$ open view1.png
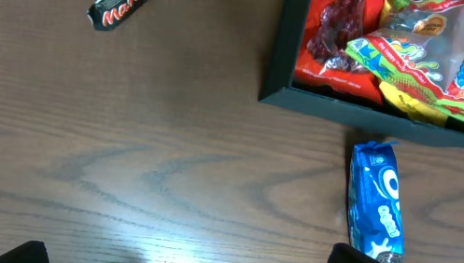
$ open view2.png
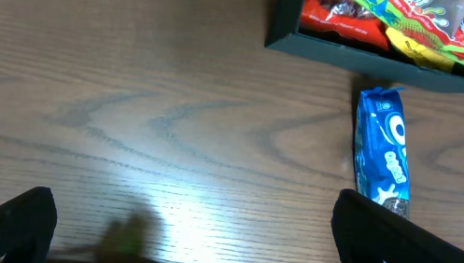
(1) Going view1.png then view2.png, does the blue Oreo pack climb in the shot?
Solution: yes
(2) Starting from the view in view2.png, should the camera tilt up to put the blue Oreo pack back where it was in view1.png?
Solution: yes
